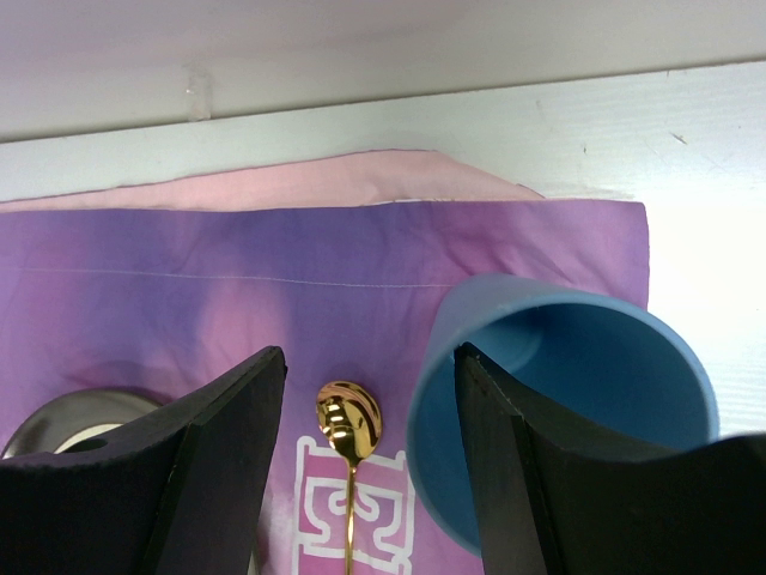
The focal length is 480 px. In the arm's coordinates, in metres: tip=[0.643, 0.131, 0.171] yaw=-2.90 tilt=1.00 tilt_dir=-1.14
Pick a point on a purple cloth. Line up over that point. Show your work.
Purple cloth: at (147, 302)
Where the gripper would land: (438, 344)
Offset right in the picture ≈ -0.195 m
Offset up in the picture ≈ 0.029 m
Picture right, in the arm's axes = (cos(yaw), sin(yaw)) = (cos(-2.90), sin(-2.90)) = (-0.971, -0.239)
Picture up, in the arm's axes = (-sin(yaw), cos(yaw)) = (0.239, -0.971)
Move = offset right × picture right + offset up × picture up = -0.195 × (-0.971, -0.239) + 0.029 × (0.239, -0.971) = (0.196, 0.018) m
Goal = tip + move = (0.643, 0.131) + (0.196, 0.018) = (0.839, 0.149) m
Distance to move = √(0.196² + 0.018²) = 0.197 m
Lined up to begin with (within 0.02 m)? 0.197 ≥ 0.02, so no
